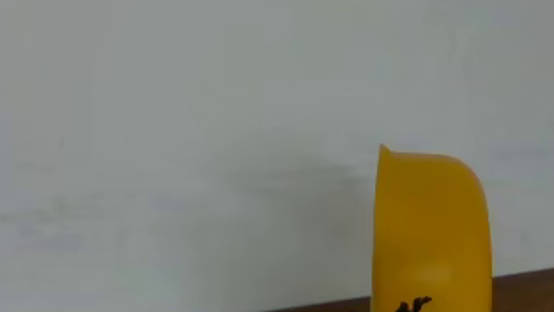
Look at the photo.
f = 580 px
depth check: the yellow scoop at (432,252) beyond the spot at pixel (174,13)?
no
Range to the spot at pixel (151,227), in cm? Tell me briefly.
The estimated depth of the spot at pixel (151,227) from the camera is 43 centimeters.
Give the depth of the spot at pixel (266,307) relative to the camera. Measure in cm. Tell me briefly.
The depth of the spot at pixel (266,307) is 51 centimeters.
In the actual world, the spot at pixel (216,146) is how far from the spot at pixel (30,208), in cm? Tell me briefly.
Between the spot at pixel (216,146) and the spot at pixel (30,208), the distance is 13 centimeters.
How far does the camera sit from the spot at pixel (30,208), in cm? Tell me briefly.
From the viewpoint of this photo, the spot at pixel (30,208) is 41 centimeters away.
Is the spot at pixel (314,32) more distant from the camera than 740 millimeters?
no
